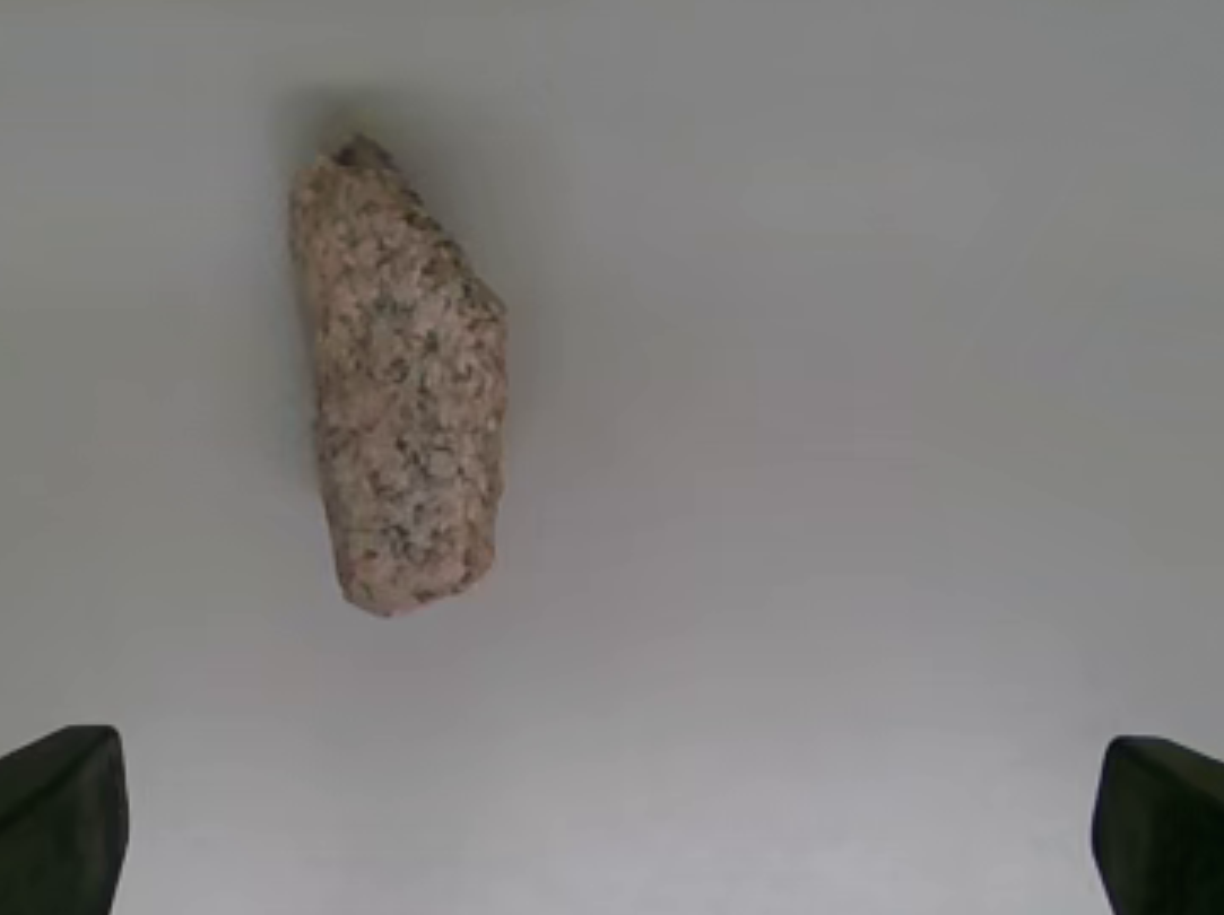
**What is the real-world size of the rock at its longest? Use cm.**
It's 6.6 centimetres long.

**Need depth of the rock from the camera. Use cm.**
Depth: 18.7 centimetres.

